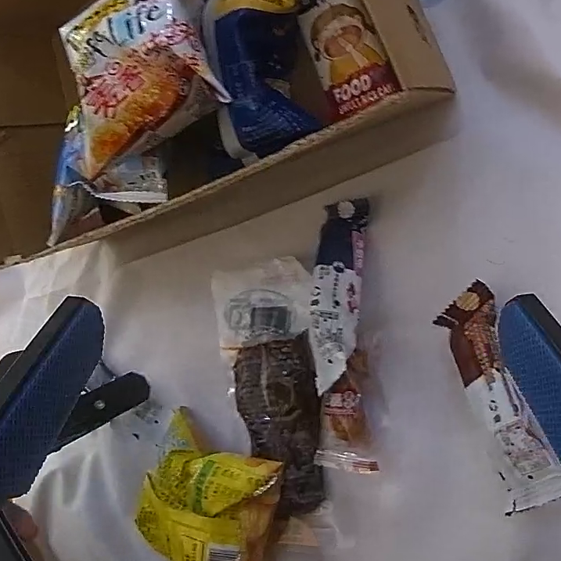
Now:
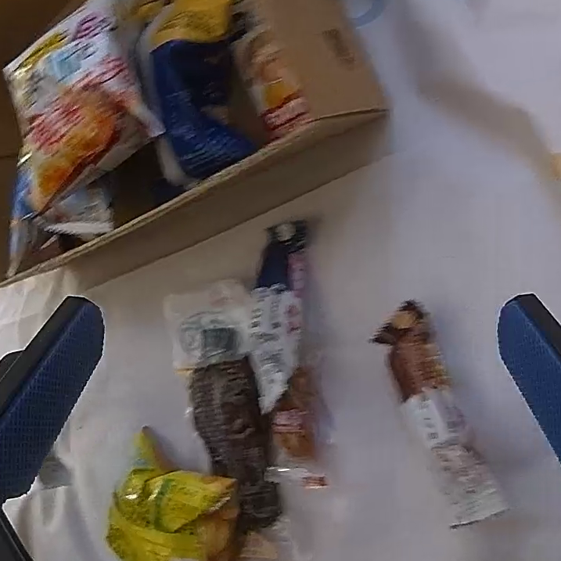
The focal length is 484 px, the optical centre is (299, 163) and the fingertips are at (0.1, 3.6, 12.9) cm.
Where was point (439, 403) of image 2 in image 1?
[505, 385]
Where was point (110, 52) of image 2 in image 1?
[177, 17]
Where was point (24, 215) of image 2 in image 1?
[70, 183]
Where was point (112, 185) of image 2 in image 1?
[167, 155]
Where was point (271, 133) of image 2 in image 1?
[337, 109]
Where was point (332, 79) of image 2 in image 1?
[418, 52]
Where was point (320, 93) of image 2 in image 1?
[412, 63]
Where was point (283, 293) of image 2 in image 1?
[343, 272]
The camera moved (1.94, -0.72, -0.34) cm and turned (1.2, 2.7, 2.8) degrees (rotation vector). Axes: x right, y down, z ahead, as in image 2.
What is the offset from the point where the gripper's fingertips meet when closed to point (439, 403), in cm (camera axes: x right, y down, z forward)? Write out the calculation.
Match in image 1: (505, 385)
Lens distortion: too large to triangulate
Depth by eye ≈ 15.0 cm
Right of the camera ≈ 4.9 cm
Down from the camera ≈ 8.4 cm
Offset = (right, down, depth) − fingertips = (4.9, 8.4, 15.0) − (0.1, 3.6, 12.9) = (4.8, 4.8, 2.1) cm
Between the fingers? no
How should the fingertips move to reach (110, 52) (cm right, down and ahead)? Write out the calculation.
Match in image 1: (177, 17)
Lens distortion: too large to triangulate
Depth by eye ≈ 19.6 cm
Right of the camera ≈ -8.3 cm
Down from the camera ≈ -4.8 cm
Offset = (right, down, depth) − fingertips = (-8.3, -4.8, 19.6) − (0.1, 3.6, 12.9) = (-8.4, -8.4, 6.7) cm
Between the fingers? no
